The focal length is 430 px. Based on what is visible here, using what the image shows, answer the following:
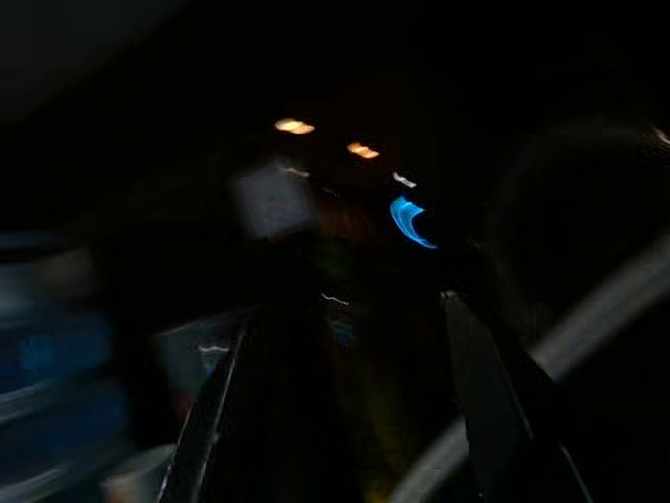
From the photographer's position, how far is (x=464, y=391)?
3.68 inches

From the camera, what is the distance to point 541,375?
0.253 feet

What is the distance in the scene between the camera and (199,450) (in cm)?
6.5

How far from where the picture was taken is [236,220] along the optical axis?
552 mm

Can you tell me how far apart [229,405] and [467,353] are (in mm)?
52

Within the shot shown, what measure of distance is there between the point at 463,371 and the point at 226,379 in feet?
0.171

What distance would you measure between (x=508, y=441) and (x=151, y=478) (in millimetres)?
590

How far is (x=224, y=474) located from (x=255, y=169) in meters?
0.494

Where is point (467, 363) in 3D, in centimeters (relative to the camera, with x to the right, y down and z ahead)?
(2.9, 2.7, 9.3)

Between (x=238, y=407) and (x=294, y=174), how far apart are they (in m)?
0.455

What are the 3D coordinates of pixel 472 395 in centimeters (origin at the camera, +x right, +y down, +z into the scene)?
(2.9, 3.2, 8.9)

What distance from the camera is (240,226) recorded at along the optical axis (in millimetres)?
550

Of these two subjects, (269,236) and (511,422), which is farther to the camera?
(269,236)

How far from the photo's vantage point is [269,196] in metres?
0.528

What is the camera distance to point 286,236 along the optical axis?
0.513 meters

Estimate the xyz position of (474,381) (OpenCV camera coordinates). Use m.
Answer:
(0.030, 0.029, 0.088)

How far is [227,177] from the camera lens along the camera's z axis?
0.556 m

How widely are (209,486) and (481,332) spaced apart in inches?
2.27

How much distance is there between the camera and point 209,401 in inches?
2.90
